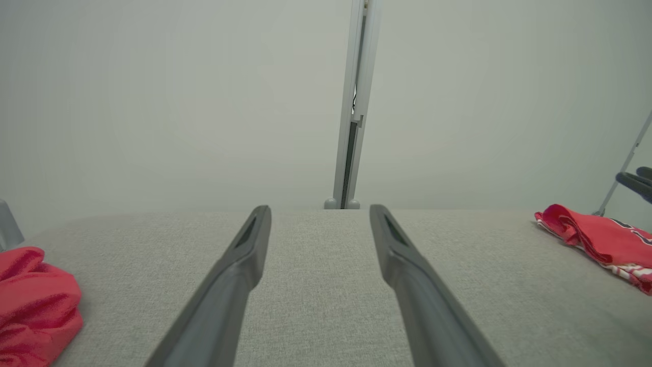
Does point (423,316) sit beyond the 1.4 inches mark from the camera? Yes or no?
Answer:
yes
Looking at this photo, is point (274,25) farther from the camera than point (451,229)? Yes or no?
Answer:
yes
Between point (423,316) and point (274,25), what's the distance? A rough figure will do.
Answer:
27 inches
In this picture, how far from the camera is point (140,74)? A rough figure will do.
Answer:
23 inches
